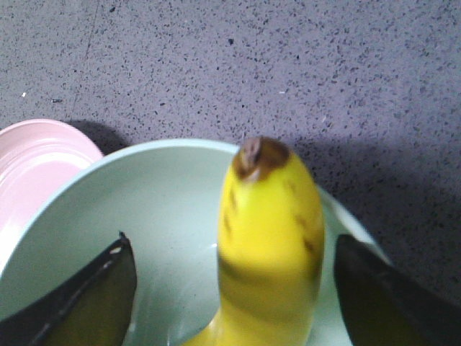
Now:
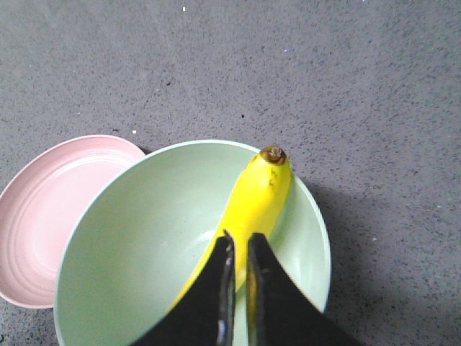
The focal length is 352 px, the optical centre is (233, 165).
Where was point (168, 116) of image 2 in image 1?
[121, 64]
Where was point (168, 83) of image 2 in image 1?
[112, 9]
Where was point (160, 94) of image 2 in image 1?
[104, 29]
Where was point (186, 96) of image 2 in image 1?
[141, 26]
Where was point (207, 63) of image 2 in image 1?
out of view
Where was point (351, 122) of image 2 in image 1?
[416, 15]
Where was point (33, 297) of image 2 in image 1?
out of view
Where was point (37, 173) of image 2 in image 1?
out of view
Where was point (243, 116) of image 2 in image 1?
[230, 41]
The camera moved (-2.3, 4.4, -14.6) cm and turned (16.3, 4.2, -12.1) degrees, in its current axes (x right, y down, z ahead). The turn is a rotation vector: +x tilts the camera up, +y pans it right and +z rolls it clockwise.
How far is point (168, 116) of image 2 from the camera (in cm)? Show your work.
Match in image 1: (121, 64)
Lens distortion: small
With the camera's turn undone = (121, 64) rotated by (-16.3, -4.2, 12.1) degrees = (111, 142)
Disparity in x = 111 - 168 = -57 px
Pixels from centre = 111 - 233 = -122 px
Depth = (focal length · move right - pixels from centre · move ahead) / disparity = (352 · (-2.3) - (-122) · (-14.6)) / (-57) = (-809.6 - 1781.2) / (-57) = -2590.8 / (-57) = 45.5 cm
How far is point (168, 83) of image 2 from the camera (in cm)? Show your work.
Match in image 1: (112, 9)
Lens distortion: small
With the camera's turn undone = (112, 9) rotated by (-16.3, -4.2, 12.1) degrees = (118, 93)
Disparity in x = 118 - 168 = -50 px
Pixels from centre = 118 - 233 = -115 px
Depth = (focal length · move right - pixels from centre · move ahead) / disparity = (352 · (-2.3) - (-115) · (-14.6)) / (-50) = (-809.6 - 1679) / (-50) = -2488.6 / (-50) = 49.8 cm
